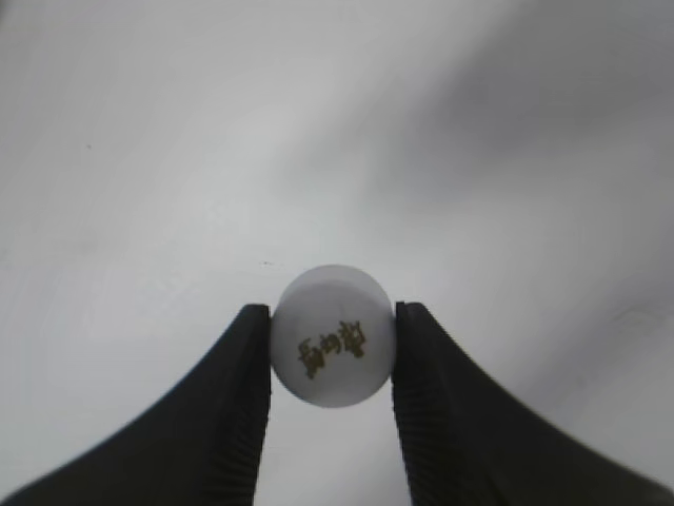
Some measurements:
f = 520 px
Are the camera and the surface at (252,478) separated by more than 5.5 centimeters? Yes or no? Yes.
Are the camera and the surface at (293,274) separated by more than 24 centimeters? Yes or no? No.
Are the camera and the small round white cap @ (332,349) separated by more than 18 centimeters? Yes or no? No.
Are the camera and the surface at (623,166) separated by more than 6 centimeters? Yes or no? Yes.
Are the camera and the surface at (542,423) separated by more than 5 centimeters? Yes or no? Yes.
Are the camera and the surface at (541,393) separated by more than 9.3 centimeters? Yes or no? Yes.
